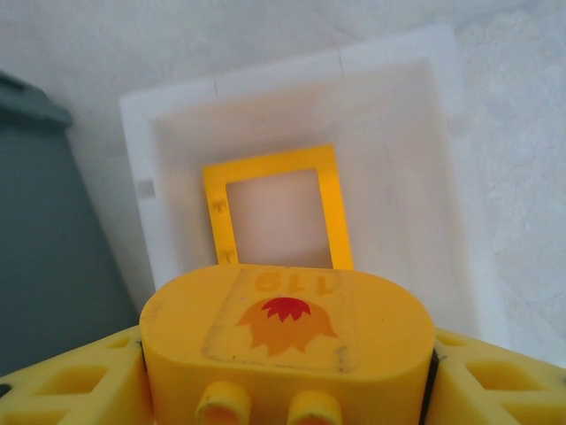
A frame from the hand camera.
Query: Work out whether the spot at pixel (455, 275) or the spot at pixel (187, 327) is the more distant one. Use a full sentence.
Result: Of the spot at pixel (455, 275) and the spot at pixel (187, 327), the more distant from the viewpoint is the spot at pixel (455, 275).
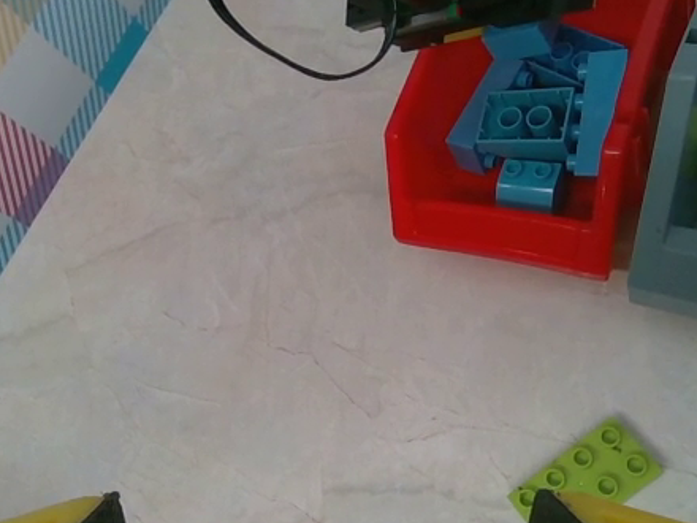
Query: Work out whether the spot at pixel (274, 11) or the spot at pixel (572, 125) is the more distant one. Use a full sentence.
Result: Of the spot at pixel (274, 11) and the spot at pixel (572, 125), the more distant from the viewpoint is the spot at pixel (274, 11).
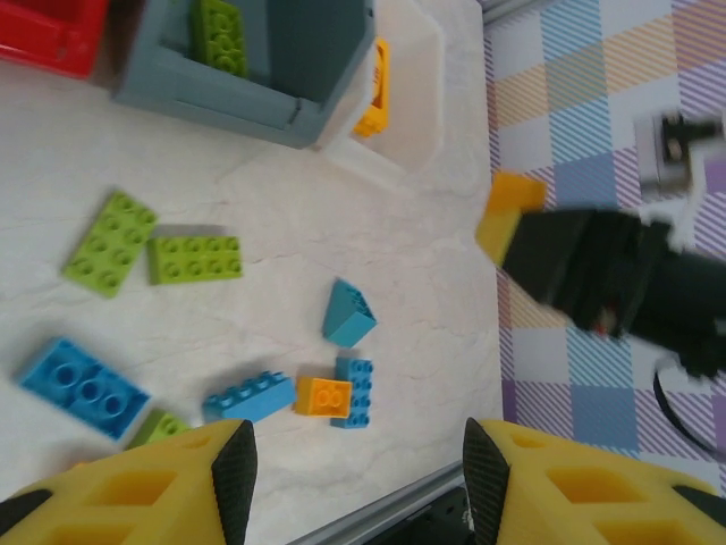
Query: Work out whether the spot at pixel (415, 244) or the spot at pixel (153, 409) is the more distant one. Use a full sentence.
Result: Of the spot at pixel (415, 244) and the spot at pixel (153, 409), the more distant from the viewpoint is the spot at pixel (415, 244).
